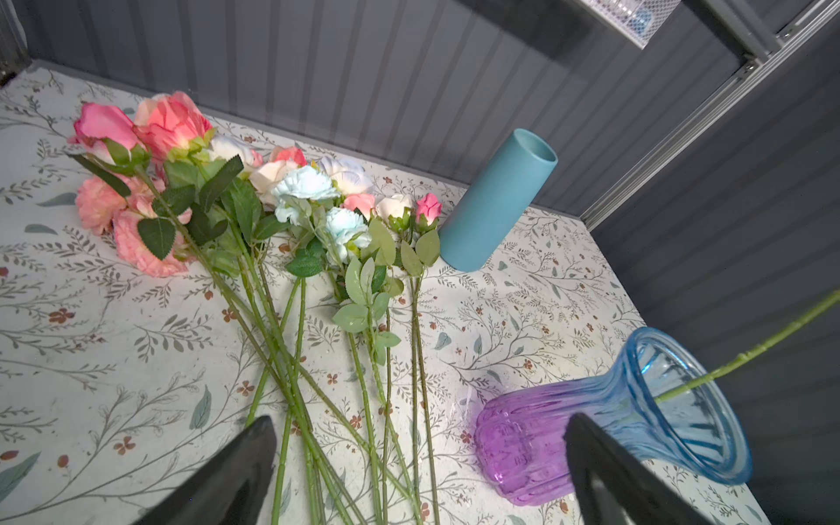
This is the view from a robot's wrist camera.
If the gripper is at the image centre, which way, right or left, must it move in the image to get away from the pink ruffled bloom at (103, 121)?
Right
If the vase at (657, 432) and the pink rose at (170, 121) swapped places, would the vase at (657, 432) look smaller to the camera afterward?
Yes
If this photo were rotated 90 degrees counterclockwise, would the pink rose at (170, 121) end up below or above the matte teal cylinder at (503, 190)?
Below
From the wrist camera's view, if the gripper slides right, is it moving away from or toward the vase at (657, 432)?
Toward
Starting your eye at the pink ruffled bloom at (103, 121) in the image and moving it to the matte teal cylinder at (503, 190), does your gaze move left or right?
Right
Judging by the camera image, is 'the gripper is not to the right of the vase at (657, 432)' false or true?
True
